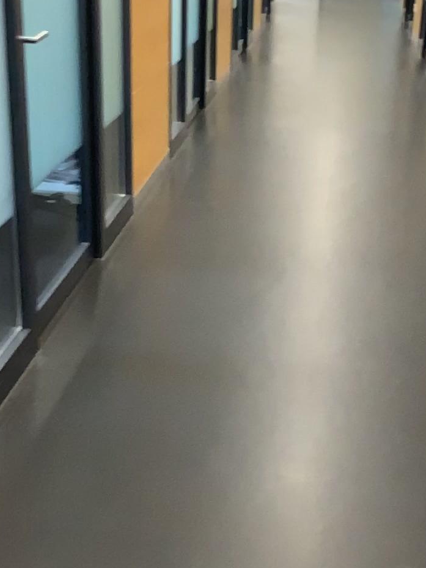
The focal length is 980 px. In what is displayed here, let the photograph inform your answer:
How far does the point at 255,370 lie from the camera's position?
126 inches

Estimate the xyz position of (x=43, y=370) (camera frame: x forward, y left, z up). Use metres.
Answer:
(3.16, 0.54, -0.28)

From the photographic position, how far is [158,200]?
16.3 feet

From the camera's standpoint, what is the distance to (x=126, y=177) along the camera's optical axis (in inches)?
187

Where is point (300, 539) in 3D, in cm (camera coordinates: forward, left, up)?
(237, -21, -62)

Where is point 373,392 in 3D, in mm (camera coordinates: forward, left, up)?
(3067, -509, -345)

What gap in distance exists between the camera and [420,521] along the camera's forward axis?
8.03ft

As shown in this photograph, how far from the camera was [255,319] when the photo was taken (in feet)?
11.7

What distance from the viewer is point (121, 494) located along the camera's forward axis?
2.54 meters

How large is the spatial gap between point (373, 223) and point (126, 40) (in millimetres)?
1449

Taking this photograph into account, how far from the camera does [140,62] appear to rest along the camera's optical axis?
4.79 meters

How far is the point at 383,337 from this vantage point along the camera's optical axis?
11.3 feet

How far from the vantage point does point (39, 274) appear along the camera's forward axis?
3760 millimetres
